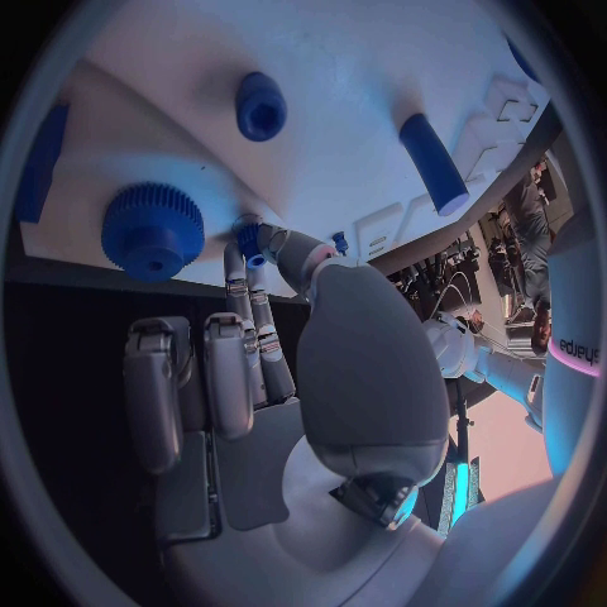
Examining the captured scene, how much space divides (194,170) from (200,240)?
3.6cm

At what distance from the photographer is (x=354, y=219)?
6.14 inches

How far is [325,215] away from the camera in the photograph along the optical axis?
135 millimetres

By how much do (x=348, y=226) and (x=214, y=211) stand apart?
0.131 meters

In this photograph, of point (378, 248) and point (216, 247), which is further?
point (378, 248)

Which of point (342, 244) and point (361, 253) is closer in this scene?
point (342, 244)

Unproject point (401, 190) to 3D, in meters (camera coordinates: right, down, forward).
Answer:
(0.092, -0.081, 0.124)

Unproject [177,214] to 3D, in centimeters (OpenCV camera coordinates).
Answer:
(-5.9, -3.5, 6.7)

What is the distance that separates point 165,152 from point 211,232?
6.1 cm

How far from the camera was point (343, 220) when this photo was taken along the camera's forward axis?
0.152 meters

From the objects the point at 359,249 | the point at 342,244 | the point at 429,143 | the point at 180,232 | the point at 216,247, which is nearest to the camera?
the point at 429,143

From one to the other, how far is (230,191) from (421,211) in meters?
0.197

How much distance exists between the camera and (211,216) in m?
0.094

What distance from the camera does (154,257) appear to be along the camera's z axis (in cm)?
7.0

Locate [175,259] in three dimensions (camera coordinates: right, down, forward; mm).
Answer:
(-69, -20, 80)

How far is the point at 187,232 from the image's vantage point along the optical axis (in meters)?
0.079

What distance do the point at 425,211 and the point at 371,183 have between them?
0.367 ft

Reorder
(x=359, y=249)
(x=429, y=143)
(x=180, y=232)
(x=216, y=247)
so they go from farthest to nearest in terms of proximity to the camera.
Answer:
(x=359, y=249)
(x=216, y=247)
(x=180, y=232)
(x=429, y=143)

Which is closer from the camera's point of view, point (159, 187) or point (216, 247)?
point (159, 187)

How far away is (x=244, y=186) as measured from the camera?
3.27 inches

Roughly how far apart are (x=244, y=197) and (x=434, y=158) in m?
0.098

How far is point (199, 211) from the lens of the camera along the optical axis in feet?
0.272

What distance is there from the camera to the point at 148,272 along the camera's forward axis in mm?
76
